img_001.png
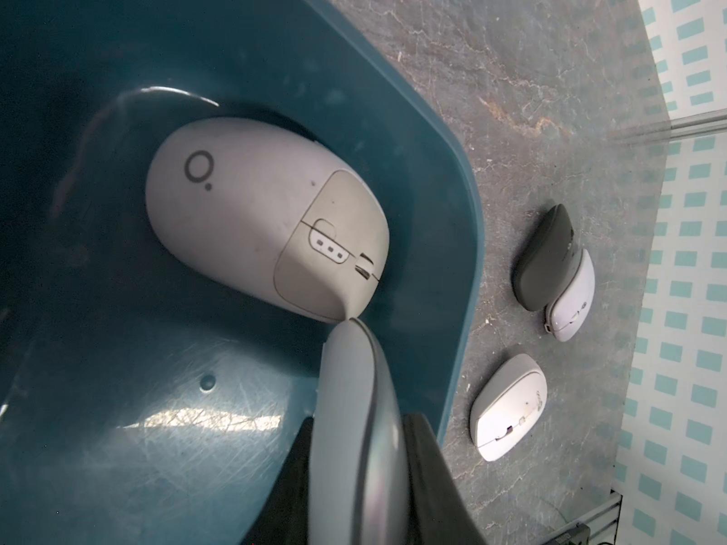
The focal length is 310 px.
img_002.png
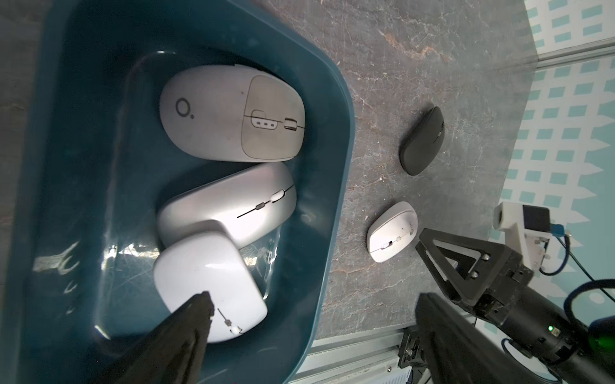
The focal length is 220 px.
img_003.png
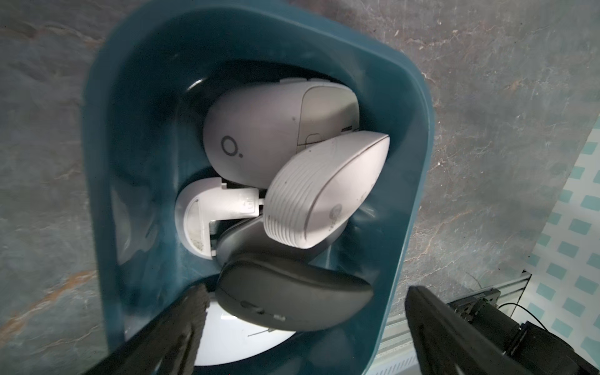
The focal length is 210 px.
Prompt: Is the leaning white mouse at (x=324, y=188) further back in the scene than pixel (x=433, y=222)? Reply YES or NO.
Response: NO

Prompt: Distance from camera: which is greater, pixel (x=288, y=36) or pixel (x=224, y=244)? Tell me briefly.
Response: Pixel (x=224, y=244) is the farther one.

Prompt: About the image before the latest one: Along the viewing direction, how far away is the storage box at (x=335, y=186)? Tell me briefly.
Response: Roughly 0.177 metres.

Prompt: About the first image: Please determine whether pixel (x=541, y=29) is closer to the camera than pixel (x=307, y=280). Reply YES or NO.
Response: NO

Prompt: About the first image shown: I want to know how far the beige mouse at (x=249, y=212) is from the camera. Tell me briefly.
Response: Looks like 0.103 metres.

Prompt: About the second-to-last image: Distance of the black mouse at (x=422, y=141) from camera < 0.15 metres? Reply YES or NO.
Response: NO

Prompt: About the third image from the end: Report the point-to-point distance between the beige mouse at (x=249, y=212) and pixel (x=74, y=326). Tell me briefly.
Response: About 0.070 metres, straight-line.

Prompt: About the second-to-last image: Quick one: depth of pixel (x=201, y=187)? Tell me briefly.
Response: Close to 0.154 metres.

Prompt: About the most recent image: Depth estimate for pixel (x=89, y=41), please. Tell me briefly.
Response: It's 0.101 metres away.

